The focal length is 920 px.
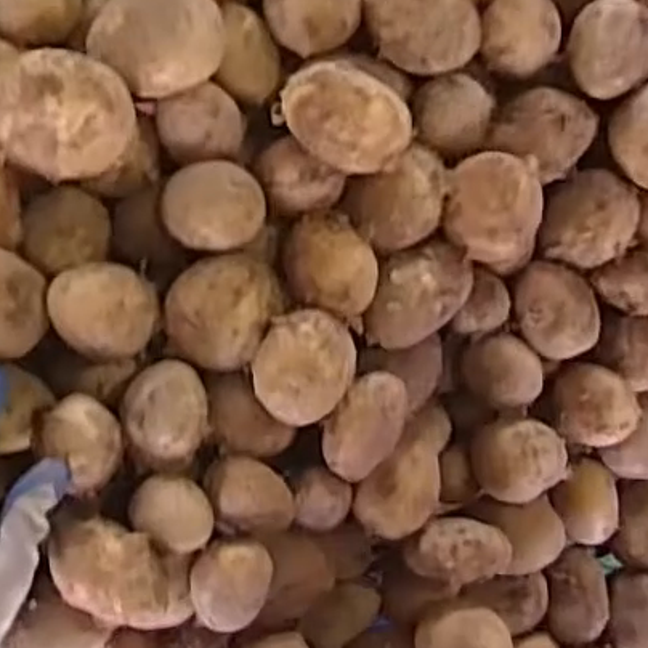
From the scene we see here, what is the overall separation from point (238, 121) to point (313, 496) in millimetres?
227

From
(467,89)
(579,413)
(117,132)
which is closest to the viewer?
(117,132)

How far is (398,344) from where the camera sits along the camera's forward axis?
0.557 metres

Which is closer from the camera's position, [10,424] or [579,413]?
[10,424]

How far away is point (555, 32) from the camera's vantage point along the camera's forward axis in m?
0.575

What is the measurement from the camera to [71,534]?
1.691ft

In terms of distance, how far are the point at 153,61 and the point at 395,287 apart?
7.22 inches

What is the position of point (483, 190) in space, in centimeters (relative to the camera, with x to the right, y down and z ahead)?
(9.3, -7.7, 54.8)

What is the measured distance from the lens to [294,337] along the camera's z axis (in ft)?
1.694

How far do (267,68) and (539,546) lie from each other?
1.176 ft

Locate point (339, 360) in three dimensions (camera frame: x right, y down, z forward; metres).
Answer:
(0.009, 0.021, 0.526)

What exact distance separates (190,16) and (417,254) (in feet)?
0.607

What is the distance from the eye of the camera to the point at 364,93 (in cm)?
50.2

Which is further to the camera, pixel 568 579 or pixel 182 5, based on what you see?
pixel 568 579

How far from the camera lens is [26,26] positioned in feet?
1.690

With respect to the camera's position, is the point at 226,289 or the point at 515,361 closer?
the point at 226,289

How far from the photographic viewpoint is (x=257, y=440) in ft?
1.812

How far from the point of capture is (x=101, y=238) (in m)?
0.557

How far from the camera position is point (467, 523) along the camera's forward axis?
586 millimetres

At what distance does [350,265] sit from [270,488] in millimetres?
138

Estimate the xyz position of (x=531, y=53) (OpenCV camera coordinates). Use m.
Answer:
(0.125, -0.162, 0.573)

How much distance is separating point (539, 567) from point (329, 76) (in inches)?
13.81

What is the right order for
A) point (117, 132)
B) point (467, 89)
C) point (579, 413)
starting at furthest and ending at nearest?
point (579, 413), point (467, 89), point (117, 132)
